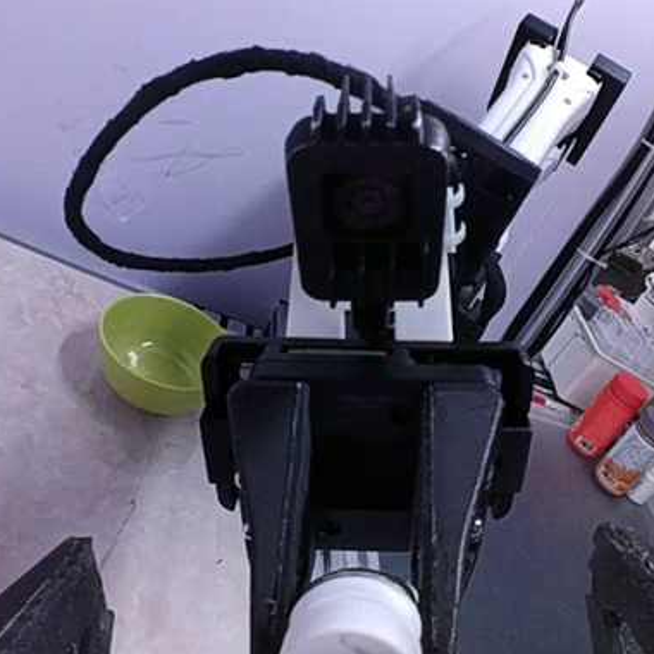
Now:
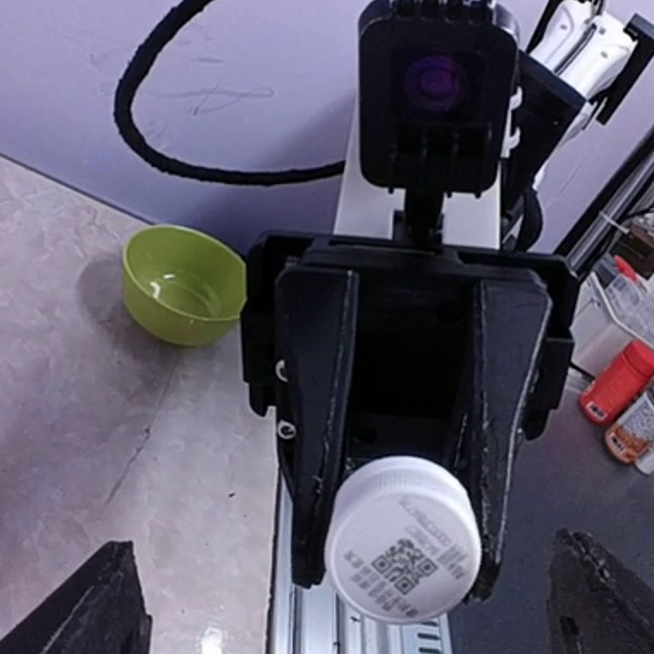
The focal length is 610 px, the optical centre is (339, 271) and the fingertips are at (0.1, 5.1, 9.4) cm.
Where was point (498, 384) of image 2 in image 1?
[447, 495]
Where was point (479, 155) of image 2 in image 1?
[418, 268]
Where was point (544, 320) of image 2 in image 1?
[494, 422]
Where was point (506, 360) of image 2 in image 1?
[456, 469]
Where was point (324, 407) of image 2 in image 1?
[276, 528]
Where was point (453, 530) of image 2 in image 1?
out of view
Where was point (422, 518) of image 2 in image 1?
[362, 653]
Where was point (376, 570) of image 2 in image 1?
out of view
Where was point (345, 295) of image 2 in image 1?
[294, 410]
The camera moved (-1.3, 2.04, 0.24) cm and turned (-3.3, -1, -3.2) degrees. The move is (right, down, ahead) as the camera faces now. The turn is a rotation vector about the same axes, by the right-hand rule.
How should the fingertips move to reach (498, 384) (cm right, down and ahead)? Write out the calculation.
In image 1: (447, 495)
Lens distortion: too large to triangulate
Estimated depth ≈ 13.3 cm
Right of the camera ≈ 3.6 cm
Down from the camera ≈ 2.6 cm
From the fingertips = (right, down, depth) − fingertips = (3.6, 2.6, 13.3) − (0.1, 5.1, 9.4) = (3.5, -2.5, 3.9) cm
Is that point where the fingertips would close? no
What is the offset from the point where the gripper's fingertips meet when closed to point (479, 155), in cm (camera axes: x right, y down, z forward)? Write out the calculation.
In image 1: (418, 268)
Lens distortion: small
With the camera's turn undone = (418, 268) rotated by (3.3, 1, 3.2) degrees = (430, 238)
Shift in y = 238 − 155 = 83 px
Pixels from centre = 238 − 271 = -33 px
Depth = (focal length × move down − pixels from centre × move ahead) ÷ shift = (610 × 2.04 − (-33) × 0.24) ÷ 83 = (1244.4 − (-7.92)) ÷ 83 = 1252.32 ÷ 83 = 15.1 cm
Right of the camera ≈ 3.6 cm
Down from the camera ≈ -3.0 cm
From the fingertips = (right, down, depth) − fingertips = (3.6, -3.0, 15.1) − (0.1, 5.1, 9.4) = (3.5, -8.1, 5.7) cm
Is that point where the fingertips would close? no
